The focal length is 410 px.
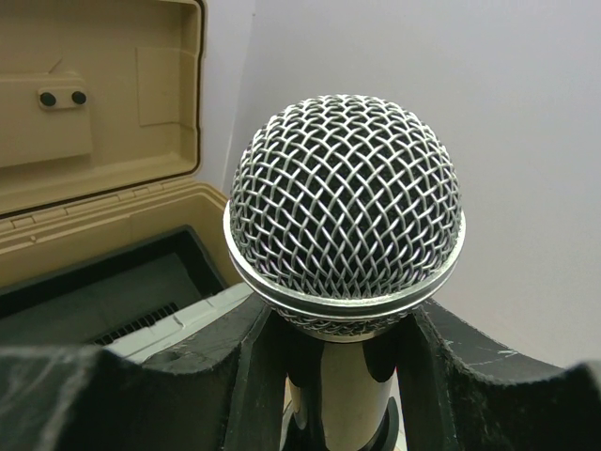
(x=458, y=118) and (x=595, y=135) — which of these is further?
(x=458, y=118)

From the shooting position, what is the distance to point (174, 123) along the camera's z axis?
1.871 ft

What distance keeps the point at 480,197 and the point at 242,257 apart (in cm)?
36.1

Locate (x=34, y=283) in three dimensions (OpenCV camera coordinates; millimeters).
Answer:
(-275, 60, 452)

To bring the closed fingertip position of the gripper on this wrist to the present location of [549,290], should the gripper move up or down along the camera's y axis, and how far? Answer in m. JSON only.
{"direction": "down", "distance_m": 0.033}

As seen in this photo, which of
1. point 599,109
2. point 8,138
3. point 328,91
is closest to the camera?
point 599,109

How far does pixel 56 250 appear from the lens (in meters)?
0.466

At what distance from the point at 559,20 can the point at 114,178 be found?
0.494 m

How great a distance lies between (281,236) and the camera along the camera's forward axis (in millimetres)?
80

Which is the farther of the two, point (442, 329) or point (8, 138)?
point (8, 138)

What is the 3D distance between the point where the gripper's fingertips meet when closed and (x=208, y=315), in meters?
0.312

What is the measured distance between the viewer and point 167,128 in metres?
0.566

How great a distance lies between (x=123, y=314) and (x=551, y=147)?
50.7cm

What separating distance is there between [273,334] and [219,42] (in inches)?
22.07

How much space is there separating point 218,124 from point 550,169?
0.479m

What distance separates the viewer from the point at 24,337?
0.461 meters

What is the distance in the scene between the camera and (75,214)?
0.475m

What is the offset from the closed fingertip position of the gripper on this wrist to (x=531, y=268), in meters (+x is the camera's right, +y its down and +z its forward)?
(0.207, 0.013, 0.219)

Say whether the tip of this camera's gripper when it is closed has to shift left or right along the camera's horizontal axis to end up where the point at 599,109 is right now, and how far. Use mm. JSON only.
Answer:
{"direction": "right", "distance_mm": 223}

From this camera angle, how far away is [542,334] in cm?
37.2

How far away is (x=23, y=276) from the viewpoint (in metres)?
0.450

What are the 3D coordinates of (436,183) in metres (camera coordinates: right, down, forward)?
(0.028, -0.008, 0.080)

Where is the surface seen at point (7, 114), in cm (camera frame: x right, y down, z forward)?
(-27.4, -10.5, 41.6)

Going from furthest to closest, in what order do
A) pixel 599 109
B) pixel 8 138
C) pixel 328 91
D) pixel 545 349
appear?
1. pixel 328 91
2. pixel 8 138
3. pixel 545 349
4. pixel 599 109

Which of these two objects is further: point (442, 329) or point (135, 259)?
point (135, 259)

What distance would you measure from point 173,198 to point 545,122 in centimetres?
44.3

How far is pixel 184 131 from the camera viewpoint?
0.576m
